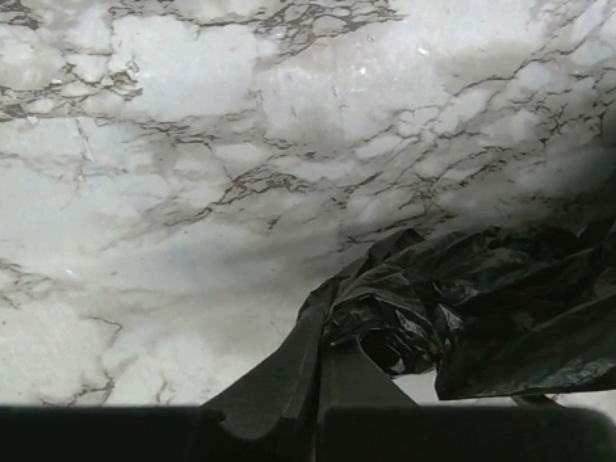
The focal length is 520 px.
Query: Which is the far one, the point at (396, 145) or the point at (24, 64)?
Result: the point at (396, 145)
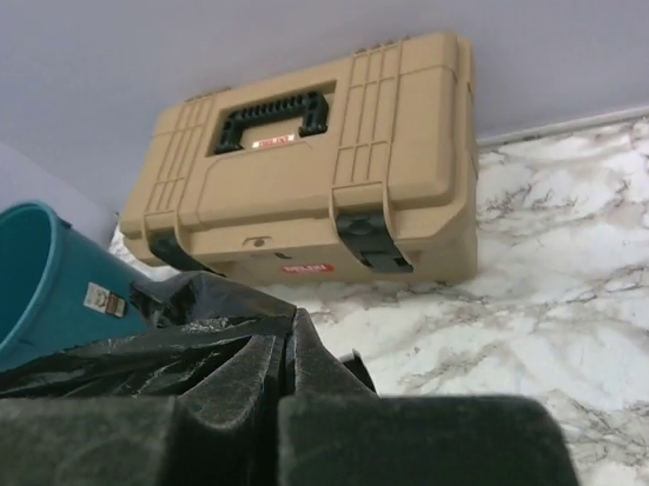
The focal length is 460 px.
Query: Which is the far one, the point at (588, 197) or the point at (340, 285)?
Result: the point at (340, 285)
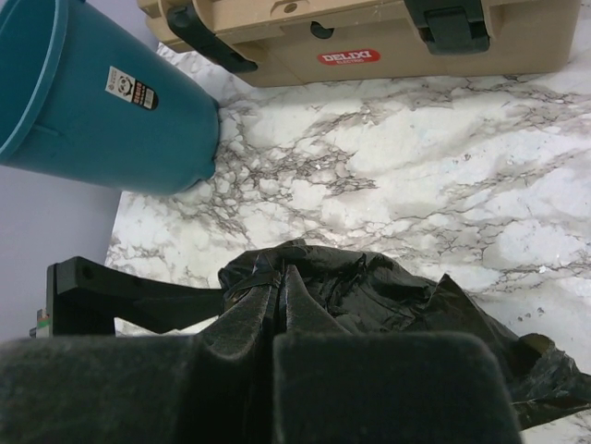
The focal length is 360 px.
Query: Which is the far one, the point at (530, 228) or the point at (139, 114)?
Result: the point at (139, 114)
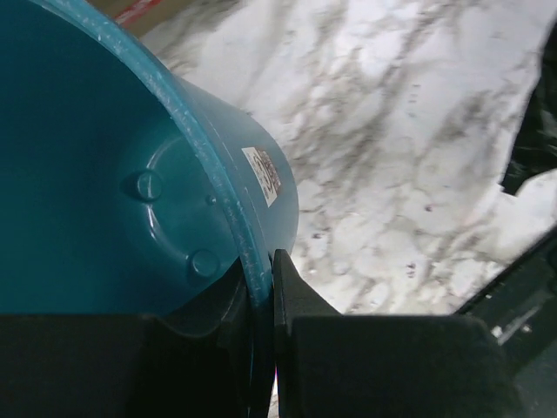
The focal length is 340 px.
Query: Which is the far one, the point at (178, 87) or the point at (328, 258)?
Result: the point at (328, 258)
